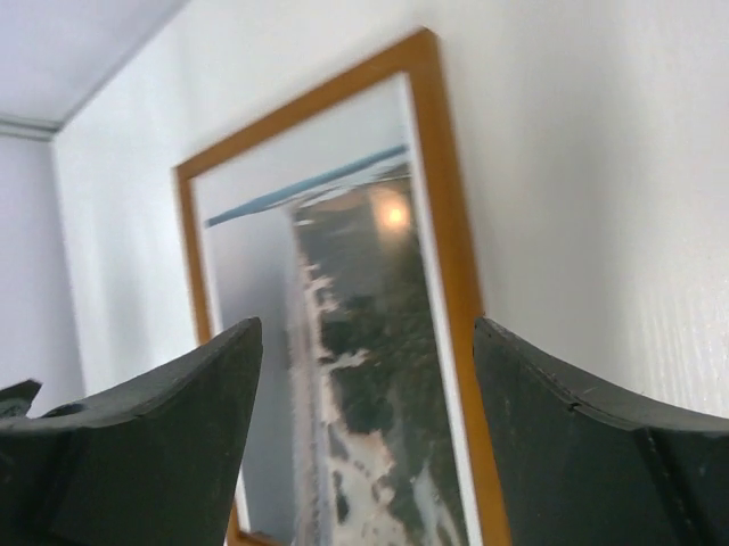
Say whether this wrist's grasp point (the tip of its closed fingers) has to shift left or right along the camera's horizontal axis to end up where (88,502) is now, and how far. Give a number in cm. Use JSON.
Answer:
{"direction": "left", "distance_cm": 3.7}

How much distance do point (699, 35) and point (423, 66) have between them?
160 mm

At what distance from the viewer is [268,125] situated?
41.8 cm

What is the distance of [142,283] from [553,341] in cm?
53.0

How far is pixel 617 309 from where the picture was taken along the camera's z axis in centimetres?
25.3

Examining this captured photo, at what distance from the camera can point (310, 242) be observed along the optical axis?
1.298 feet

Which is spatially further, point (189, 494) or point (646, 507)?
point (189, 494)

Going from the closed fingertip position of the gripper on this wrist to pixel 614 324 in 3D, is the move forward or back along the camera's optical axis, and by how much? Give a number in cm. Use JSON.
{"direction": "forward", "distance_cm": 10.5}

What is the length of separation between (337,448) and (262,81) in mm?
347

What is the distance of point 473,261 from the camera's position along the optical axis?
0.304 meters

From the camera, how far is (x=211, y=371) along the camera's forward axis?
10.2 cm

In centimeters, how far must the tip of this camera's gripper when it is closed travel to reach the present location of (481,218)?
17.6

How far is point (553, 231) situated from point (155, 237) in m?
0.488

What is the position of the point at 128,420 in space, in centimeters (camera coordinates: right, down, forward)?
(-3.8, 2.3, 6.9)

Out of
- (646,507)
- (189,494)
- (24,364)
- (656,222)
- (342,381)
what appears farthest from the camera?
(24,364)

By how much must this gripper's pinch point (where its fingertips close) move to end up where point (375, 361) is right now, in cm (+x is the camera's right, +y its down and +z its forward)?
(0.6, 5.2, 21.0)

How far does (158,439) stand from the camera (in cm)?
7.8

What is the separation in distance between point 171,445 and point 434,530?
1.034 feet

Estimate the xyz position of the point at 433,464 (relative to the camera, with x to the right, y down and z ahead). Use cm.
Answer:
(4.8, 14.2, 33.4)

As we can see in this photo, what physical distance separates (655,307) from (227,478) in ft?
0.768

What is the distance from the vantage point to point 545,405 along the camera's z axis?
8.8 cm

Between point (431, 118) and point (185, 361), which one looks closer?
point (185, 361)

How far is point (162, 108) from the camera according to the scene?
535 millimetres

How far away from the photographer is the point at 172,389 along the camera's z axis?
0.285 feet

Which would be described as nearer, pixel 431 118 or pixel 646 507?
pixel 646 507

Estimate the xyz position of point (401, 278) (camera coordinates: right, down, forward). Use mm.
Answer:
(24, 2, 339)

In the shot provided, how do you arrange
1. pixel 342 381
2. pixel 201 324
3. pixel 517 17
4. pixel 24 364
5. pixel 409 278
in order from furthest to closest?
pixel 24 364 → pixel 201 324 → pixel 342 381 → pixel 409 278 → pixel 517 17
